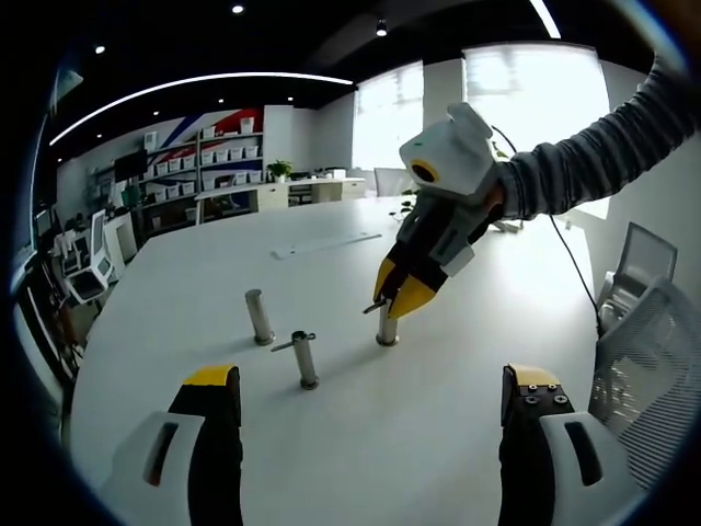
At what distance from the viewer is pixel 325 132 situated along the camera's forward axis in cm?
470.4

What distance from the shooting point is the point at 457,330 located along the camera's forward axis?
0.280 metres

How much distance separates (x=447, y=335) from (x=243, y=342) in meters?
0.253

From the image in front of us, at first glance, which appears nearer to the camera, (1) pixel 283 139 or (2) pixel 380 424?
(2) pixel 380 424

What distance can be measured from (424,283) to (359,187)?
340.5cm

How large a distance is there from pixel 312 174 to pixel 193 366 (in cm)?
393.2

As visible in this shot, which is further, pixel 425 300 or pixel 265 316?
pixel 265 316

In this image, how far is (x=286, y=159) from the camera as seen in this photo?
4.791 m

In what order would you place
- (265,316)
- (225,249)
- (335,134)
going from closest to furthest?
(265,316)
(225,249)
(335,134)

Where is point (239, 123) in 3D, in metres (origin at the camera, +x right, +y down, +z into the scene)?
(-2.882, -3.302, 3.956)

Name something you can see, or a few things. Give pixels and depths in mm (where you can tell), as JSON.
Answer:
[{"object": "cotter pin", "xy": [372, 308]}, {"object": "bare pin", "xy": [259, 318], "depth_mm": 233}]

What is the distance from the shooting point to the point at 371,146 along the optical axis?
12.332 feet

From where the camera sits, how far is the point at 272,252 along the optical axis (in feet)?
1.677

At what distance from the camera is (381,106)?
3318mm

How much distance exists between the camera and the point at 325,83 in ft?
12.565

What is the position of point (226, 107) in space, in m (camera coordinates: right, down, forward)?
(-3.185, -3.655, 3.631)

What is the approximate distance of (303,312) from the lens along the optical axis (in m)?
0.310

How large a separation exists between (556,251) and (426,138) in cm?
78.9
